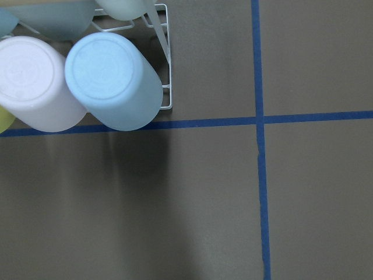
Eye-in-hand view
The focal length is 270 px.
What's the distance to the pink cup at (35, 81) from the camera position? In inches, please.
The pink cup at (35, 81) sits about 7.8 inches away.
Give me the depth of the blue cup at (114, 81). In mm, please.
Depth: 192 millimetres.
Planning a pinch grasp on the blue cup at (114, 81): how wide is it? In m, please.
About 0.057 metres.
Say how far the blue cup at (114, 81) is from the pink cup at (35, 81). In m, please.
approx 0.060 metres
